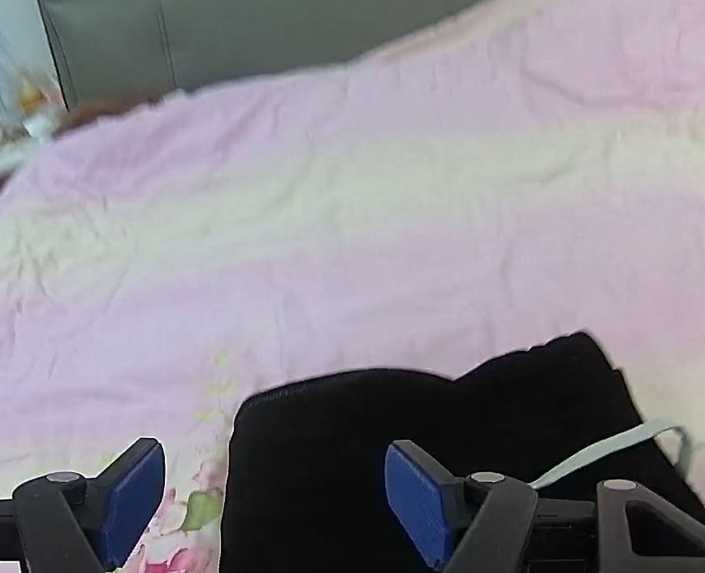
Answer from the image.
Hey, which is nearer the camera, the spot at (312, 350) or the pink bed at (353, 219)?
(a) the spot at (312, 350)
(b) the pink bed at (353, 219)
(a)
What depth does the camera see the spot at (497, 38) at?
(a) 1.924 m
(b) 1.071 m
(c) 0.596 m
(b)
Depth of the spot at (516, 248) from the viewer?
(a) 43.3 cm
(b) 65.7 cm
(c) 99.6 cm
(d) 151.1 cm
(b)
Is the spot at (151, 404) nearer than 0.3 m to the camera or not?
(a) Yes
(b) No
(b)
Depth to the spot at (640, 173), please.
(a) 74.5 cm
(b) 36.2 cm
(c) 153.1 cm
(a)
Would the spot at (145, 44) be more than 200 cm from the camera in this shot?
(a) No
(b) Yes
(a)
